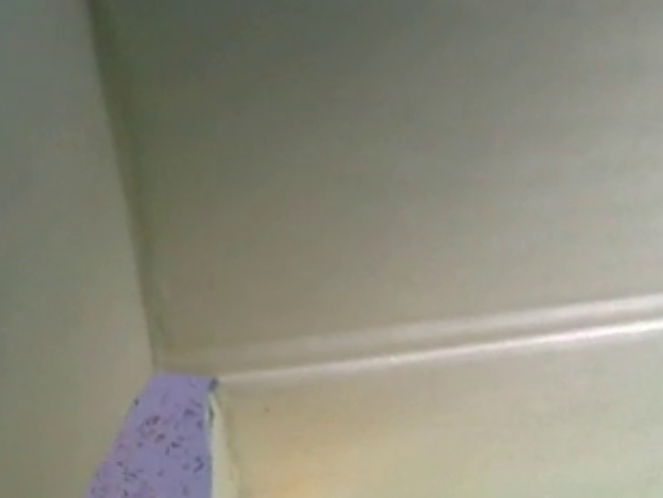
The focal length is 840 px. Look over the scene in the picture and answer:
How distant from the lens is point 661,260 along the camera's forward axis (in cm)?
7.9

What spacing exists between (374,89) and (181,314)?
2.8 cm

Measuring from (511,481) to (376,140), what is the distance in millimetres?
58

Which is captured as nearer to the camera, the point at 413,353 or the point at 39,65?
the point at 39,65

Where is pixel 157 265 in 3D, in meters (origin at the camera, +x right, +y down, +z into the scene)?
(-0.015, 0.001, 0.070)

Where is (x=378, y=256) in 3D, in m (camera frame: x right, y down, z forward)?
(0.004, 0.001, 0.073)

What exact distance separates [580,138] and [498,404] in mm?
35

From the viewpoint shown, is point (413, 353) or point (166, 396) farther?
point (166, 396)

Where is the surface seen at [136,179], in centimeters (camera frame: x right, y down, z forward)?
(-1.5, -0.5, 6.4)

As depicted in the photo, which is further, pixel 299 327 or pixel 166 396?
pixel 166 396

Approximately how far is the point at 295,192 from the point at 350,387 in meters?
0.03

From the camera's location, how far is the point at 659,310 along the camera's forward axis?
0.277ft

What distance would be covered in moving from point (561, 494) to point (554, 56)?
0.221 ft

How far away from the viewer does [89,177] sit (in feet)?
0.20

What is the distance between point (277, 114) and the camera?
0.06 meters

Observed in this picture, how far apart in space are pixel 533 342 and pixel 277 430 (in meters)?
0.03

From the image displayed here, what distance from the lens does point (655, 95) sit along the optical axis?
66mm

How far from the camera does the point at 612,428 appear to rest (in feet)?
0.33

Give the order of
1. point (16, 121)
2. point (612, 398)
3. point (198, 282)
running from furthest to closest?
point (612, 398) → point (198, 282) → point (16, 121)

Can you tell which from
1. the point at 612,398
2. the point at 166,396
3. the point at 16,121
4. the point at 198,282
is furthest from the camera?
the point at 166,396

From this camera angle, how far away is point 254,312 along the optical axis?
7.6 cm

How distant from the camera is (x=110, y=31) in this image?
0.181 ft

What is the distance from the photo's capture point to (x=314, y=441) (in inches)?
3.64
